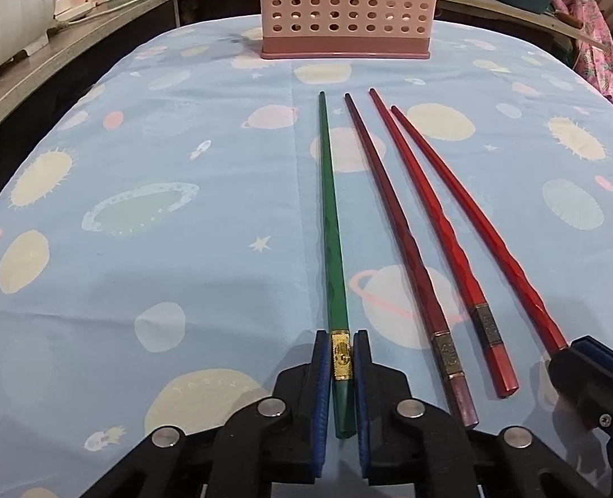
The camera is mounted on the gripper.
Along the viewing direction, how far away is pixel x=608, y=213? Answer in mm. 169mm.
What is the distance between pixel x=161, y=67 and the green chopstick seen at x=331, y=211, measured point to point? Answer in mm. 299mm.
Which one is less deep in the scene, the green chopstick seen at x=331, y=211 or pixel x=133, y=496? Pixel x=133, y=496.
Based on this photo, what's the distance between the dark maroon chopstick seen at x=408, y=246 and pixel x=133, y=496? Answer in mm. 142mm.
Which has more distance from the camera: the dark maroon chopstick seen at x=408, y=246 or pixel x=392, y=21? Pixel x=392, y=21.
closest to cam between pixel x=349, y=138 and pixel x=290, y=396? Pixel x=290, y=396.
Let me know whether pixel x=589, y=100 is farther from the camera than 150mm. Return a boolean. True
Guess how far pixel x=161, y=67 is from the lens. Answer in mm. 326mm.
